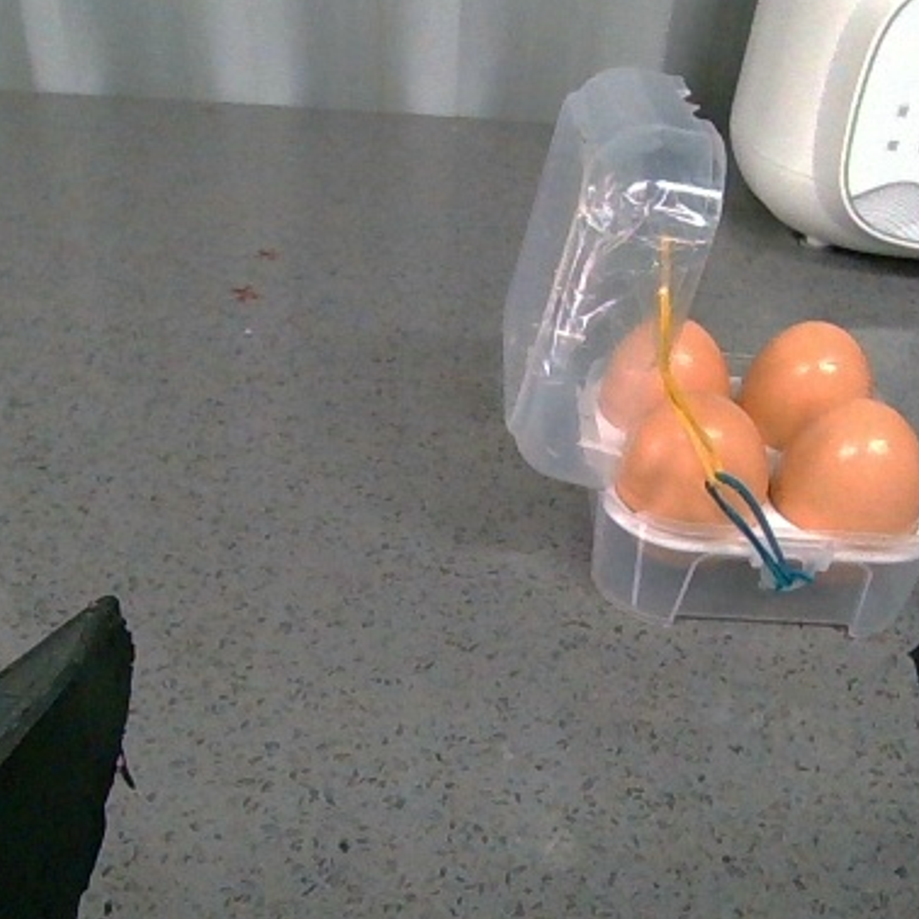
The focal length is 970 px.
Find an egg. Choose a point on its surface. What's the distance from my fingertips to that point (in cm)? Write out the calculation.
Where the fingertips would meet: at (523, 635), depth ~ 10.2 cm
Egg: at (854, 470), depth ~ 25.5 cm
Ahead = object depth - fingertip depth = 25.5 - 10.2 = 15.3 cm
Right of the fingertips ~ 10.1 cm
Down from the fingertips ~ -1.1 cm
Distance = sqrt(ahead**2 + right**2 + down**2) = sqrt(15.3**2 + 10.1**2 + (-1.1)**2) = 18.4 cm
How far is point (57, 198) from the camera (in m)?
0.556
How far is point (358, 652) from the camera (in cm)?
26.1
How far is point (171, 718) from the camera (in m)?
0.240
